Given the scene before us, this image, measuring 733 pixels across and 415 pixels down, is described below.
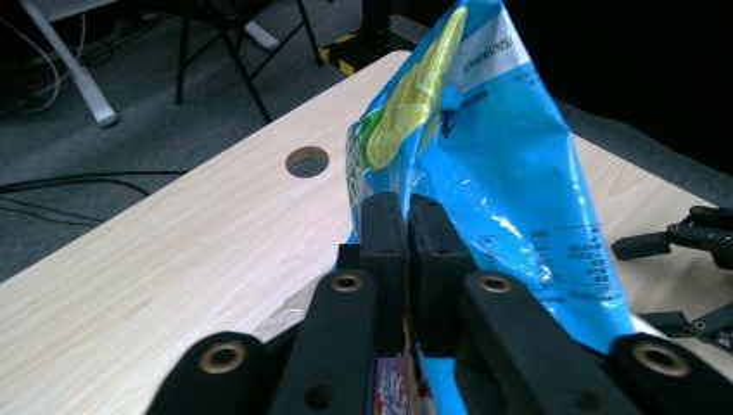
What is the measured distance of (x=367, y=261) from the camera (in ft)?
0.262

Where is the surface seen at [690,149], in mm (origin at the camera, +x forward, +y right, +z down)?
(1057, 920, -166)

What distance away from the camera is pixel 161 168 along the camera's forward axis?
129.3 centimetres

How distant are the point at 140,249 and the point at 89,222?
1035mm

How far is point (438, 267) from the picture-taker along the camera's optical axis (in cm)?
7.9

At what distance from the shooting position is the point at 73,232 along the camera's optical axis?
114.9 centimetres

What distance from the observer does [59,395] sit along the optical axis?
0.288 meters

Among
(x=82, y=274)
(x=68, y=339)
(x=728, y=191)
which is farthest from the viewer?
(x=728, y=191)

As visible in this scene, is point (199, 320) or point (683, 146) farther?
point (683, 146)

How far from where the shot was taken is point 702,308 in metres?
0.312

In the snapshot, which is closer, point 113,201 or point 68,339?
point 68,339

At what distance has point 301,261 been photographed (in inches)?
13.79

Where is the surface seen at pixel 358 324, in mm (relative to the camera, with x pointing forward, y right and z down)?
(61, -1, 19)

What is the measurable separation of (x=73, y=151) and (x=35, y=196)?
0.686 feet

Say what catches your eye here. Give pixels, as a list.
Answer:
- bag [491, 165]

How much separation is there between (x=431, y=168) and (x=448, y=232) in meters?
0.067

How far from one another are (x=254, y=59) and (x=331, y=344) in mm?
1832

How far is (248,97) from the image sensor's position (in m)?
1.499
